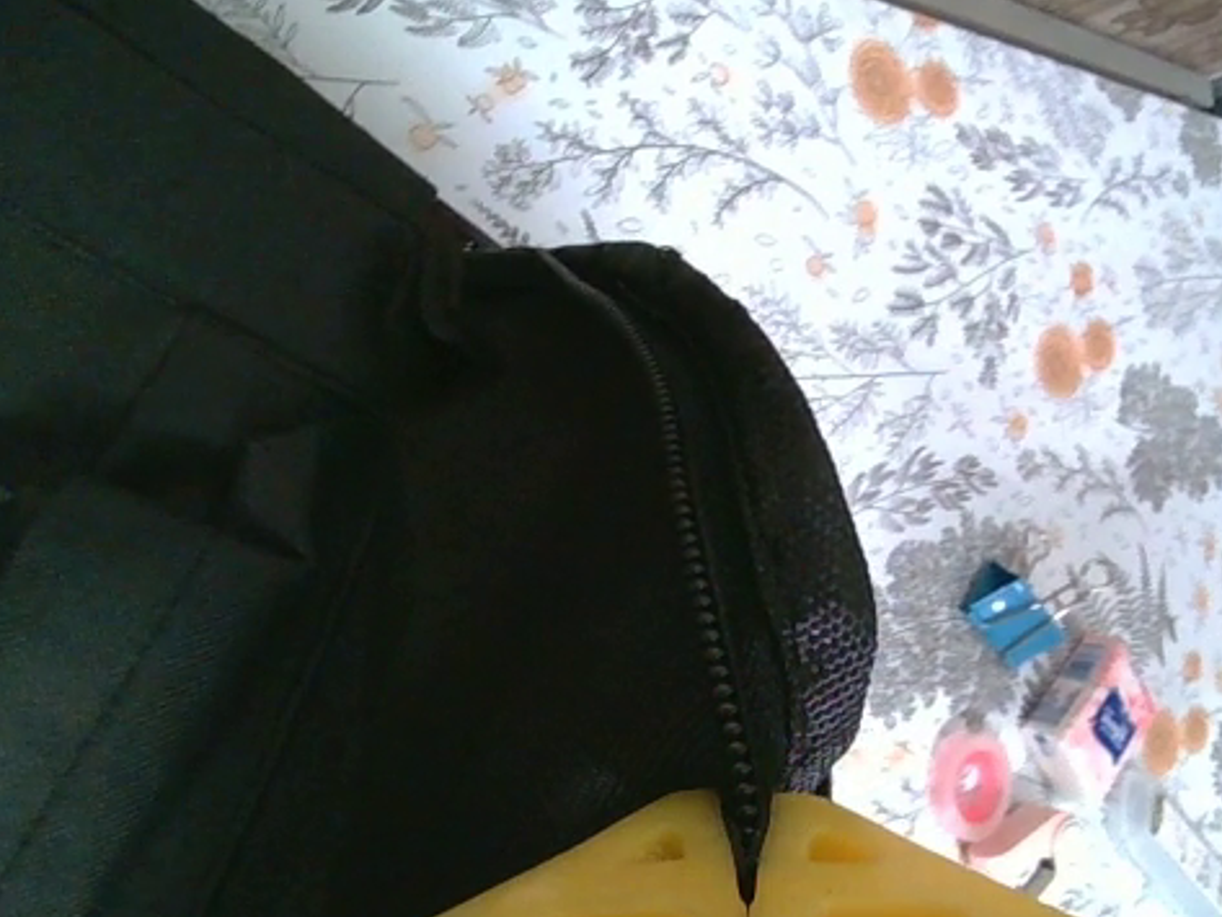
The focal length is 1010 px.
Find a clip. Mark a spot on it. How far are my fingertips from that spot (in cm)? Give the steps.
Where the fingertips would meet: at (746, 850), depth: about 9.4 cm
Clip: at (1014, 616), depth: about 49.1 cm
Forward = object depth - fingertip depth = 49.1 - 9.4 = 39.7 cm
Right of the fingertips: about 13.8 cm
Down from the fingertips: about 3.1 cm
Total distance = sqrt(forward^2 + right^2 + down^2) = sqrt(39.7^2 + 13.8^2 + 3.1^2) = 42.1 cm
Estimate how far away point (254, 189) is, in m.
0.24
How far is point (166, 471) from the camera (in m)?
0.24
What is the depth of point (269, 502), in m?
0.25
